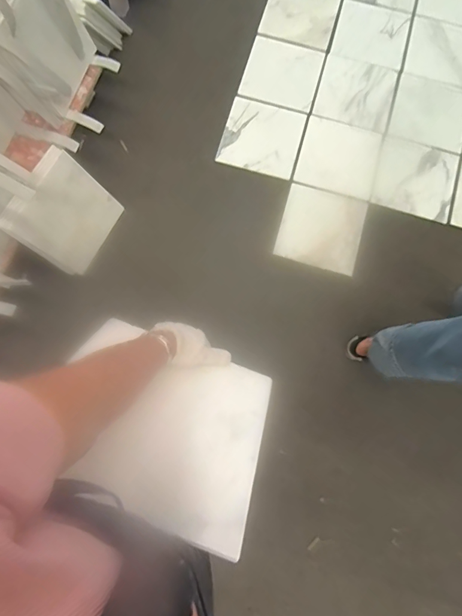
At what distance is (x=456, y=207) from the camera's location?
1.403 m

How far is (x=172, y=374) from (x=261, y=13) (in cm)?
158.5

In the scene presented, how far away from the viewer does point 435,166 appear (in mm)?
1426

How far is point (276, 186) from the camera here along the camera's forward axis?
1.439m

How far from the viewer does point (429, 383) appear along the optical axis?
1.573 metres

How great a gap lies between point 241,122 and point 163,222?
485 mm

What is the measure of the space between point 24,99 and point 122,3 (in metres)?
0.662

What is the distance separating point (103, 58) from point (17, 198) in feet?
1.886

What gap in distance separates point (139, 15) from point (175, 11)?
0.141m

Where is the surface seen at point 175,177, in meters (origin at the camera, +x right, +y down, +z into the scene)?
(-0.219, -0.510, 1.461)

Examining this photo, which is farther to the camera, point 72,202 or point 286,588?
point 286,588

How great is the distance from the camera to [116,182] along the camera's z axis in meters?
1.458

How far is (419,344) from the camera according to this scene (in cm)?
102.1

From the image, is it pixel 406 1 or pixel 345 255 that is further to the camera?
pixel 406 1

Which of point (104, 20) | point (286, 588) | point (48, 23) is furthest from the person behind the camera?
point (286, 588)

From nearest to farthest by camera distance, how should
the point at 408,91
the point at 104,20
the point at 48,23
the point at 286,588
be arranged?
the point at 48,23 → the point at 104,20 → the point at 408,91 → the point at 286,588

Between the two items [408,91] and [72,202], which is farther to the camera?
[408,91]

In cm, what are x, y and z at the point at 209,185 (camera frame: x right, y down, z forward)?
(-8.3, -47.9, 145.2)

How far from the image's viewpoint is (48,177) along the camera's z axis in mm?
1113

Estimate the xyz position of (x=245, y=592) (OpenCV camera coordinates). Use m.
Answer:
(0.063, 1.275, 1.669)

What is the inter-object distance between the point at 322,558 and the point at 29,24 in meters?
2.161

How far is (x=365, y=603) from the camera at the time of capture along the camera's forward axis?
1.485m

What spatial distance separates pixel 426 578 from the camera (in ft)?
4.640
